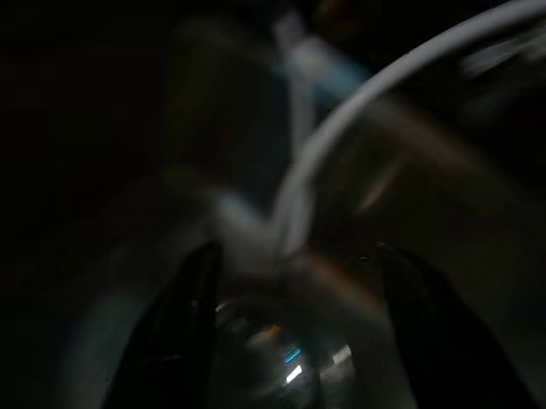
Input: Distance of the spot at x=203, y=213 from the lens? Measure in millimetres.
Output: Around 365 millimetres
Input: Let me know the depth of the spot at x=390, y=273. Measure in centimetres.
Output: Around 9.9 centimetres
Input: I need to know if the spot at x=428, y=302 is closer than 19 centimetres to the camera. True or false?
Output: True
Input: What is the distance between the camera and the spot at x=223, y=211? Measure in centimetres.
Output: Around 37.0 centimetres
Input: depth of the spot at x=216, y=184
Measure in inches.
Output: Around 14.4 inches
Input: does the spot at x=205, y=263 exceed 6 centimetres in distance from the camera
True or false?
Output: True
